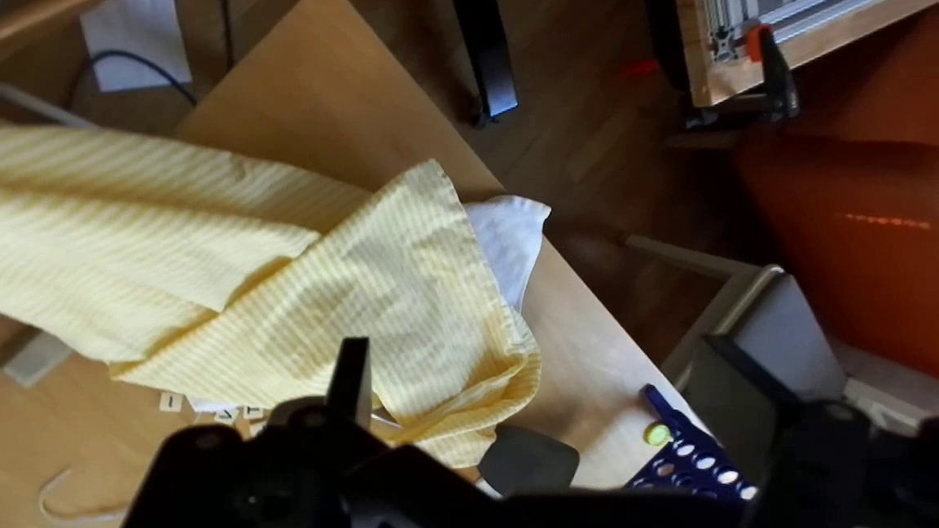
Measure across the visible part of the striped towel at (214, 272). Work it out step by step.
True span ≈ 19.8 cm
Edges: (183, 392), (244, 157)
Span in the image = √((244 - 183)² + (392 - 157)²) = 243 px
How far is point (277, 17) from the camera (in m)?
1.211
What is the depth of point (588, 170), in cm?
151.7
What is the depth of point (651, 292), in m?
1.672
